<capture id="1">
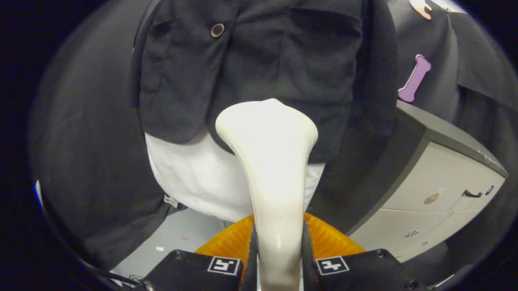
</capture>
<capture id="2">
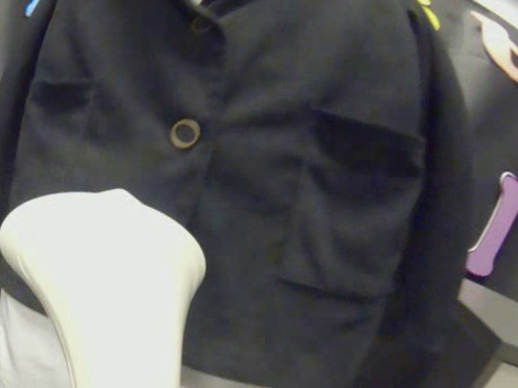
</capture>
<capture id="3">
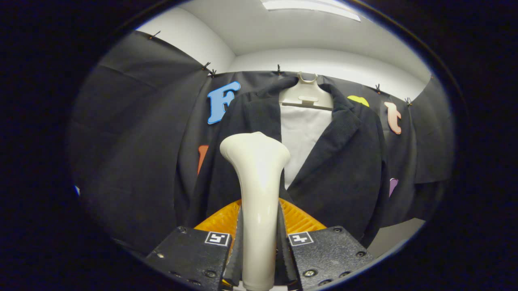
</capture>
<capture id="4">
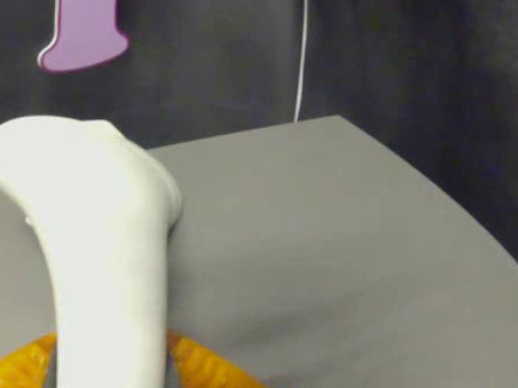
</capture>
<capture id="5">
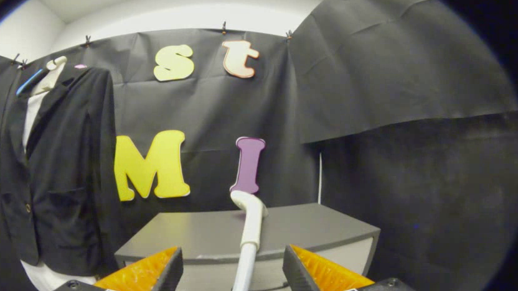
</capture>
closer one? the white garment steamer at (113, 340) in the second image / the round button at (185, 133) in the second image The white garment steamer.
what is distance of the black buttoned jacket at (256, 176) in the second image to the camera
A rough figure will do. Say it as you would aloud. Twenty-five centimetres.
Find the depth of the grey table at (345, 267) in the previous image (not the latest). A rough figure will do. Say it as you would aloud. Eighteen centimetres.
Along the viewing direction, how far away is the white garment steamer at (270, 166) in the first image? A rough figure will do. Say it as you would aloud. Thirteen centimetres.
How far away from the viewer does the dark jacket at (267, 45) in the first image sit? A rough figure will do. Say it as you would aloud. Sixteen centimetres.
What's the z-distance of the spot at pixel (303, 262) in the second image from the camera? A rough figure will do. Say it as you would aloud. Twenty-four centimetres.
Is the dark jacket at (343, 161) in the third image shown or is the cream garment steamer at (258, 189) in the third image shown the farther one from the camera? The dark jacket.
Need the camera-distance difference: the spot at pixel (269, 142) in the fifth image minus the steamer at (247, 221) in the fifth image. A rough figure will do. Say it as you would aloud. Fifty-eight centimetres.
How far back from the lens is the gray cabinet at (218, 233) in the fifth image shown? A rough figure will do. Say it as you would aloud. Thirty-five centimetres.
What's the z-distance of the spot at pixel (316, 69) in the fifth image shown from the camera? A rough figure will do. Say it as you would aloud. Seventy-five centimetres.
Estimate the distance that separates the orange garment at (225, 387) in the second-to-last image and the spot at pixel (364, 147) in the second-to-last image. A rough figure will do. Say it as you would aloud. Twenty-four centimetres.
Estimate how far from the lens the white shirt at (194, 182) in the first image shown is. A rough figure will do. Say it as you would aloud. Twenty-eight centimetres.
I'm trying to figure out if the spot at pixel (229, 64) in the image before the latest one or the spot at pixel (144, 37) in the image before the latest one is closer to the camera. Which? The spot at pixel (144, 37) in the image before the latest one.
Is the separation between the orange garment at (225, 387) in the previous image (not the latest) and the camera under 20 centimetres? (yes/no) Yes.
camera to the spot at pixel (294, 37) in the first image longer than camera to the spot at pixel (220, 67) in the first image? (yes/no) No.
